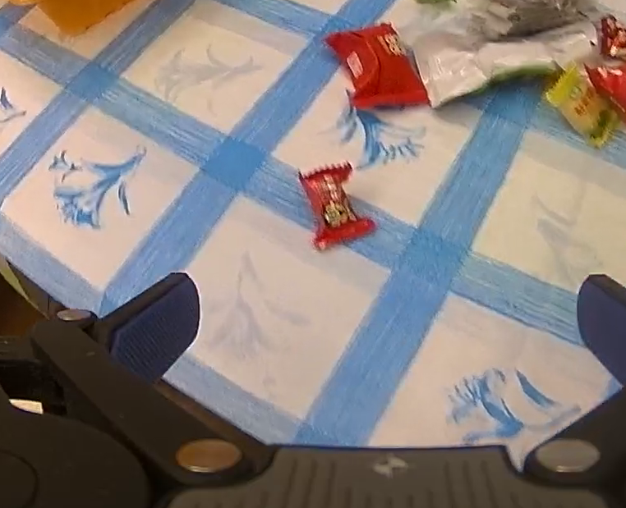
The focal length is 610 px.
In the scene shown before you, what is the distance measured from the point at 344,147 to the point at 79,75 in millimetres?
183

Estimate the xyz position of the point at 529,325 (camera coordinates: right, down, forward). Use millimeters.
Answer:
(101, 37, 279)

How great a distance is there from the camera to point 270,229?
1.024 feet

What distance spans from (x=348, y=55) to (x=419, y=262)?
5.26 inches

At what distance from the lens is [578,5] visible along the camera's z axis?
0.35 meters

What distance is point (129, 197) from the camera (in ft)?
1.07

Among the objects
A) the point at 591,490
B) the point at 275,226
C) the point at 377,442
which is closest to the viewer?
the point at 591,490

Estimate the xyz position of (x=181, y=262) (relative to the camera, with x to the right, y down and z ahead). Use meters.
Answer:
(-0.067, 0.005, 0.307)

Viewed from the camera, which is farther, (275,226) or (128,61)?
(128,61)

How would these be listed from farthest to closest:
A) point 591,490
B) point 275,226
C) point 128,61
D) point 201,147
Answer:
point 128,61, point 201,147, point 275,226, point 591,490

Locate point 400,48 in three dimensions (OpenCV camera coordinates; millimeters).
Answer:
(50, -118, 338)

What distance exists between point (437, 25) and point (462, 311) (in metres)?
0.20

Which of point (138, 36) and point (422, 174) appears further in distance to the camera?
point (138, 36)

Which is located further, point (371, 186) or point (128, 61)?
point (128, 61)

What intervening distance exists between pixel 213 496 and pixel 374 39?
12.40 inches

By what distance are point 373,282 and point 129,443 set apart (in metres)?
0.23

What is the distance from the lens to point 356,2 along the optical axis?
0.39 m

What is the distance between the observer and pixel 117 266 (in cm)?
30.7

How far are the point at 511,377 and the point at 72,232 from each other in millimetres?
234

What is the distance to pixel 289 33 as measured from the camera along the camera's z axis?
375 mm

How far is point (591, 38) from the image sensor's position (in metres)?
0.33

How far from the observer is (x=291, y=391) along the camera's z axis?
275mm

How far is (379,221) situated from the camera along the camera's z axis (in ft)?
1.02
